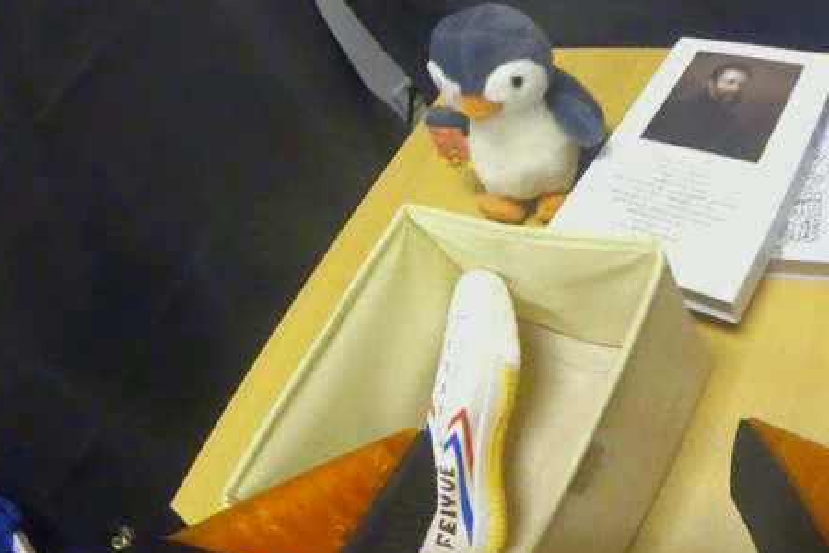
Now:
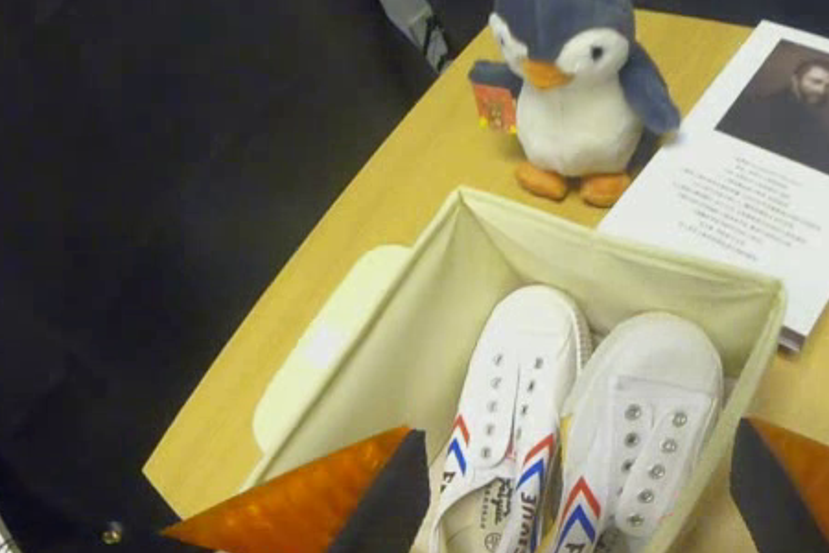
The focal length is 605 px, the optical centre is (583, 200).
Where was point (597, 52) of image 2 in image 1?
[518, 80]
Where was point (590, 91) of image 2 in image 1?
[522, 117]
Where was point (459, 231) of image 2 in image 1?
[409, 243]
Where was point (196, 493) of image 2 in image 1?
[208, 505]
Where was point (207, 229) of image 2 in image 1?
[219, 293]
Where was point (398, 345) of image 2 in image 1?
[367, 349]
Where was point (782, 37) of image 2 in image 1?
[698, 49]
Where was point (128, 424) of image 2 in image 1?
[160, 482]
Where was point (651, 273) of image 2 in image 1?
[567, 255]
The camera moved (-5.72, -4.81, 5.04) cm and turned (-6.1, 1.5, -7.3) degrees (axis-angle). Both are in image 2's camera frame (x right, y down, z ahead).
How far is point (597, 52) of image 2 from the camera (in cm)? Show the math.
Match in image 1: (518, 80)
Lens distortion: too large to triangulate
Estimated depth ≈ 40.1 cm
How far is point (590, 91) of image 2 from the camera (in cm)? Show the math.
Match in image 1: (522, 117)
Lens distortion: too large to triangulate
Estimated depth ≈ 43.9 cm
